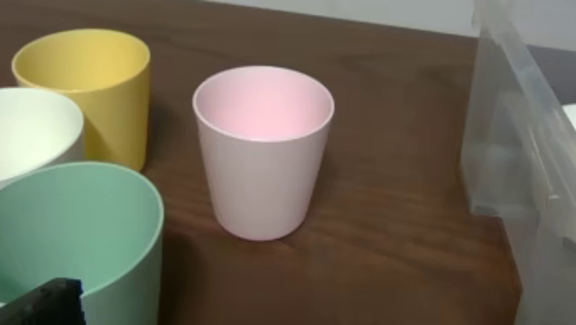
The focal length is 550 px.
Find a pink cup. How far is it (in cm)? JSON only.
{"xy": [262, 107], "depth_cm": 34.2}
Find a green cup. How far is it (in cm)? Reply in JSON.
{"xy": [68, 224], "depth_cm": 25.4}
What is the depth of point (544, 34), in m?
0.372
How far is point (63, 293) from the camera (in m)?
0.089
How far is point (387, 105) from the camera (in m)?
0.474
